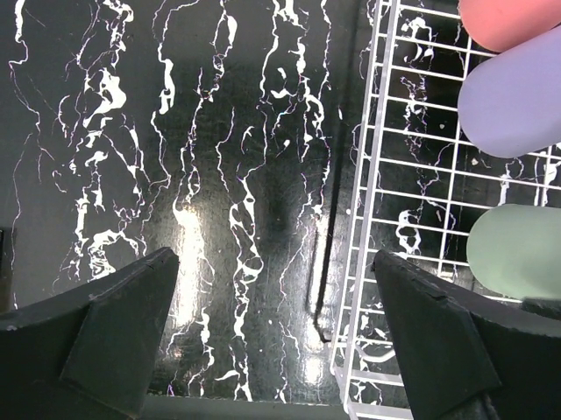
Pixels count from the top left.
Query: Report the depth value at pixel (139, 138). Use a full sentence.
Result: Looking through the camera, pixel (139, 138) is about 12.8 inches away.
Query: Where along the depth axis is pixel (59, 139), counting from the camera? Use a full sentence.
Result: Pixel (59, 139) has a depth from the camera of 12.7 inches.
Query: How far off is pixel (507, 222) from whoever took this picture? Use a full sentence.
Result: Along the camera's viewing axis, pixel (507, 222) is 10.6 inches out.
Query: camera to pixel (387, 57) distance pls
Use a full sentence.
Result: Pixel (387, 57) appears at a camera distance of 8.9 inches.
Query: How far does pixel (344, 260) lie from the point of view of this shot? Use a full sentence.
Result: Along the camera's viewing axis, pixel (344, 260) is 13.3 inches out.
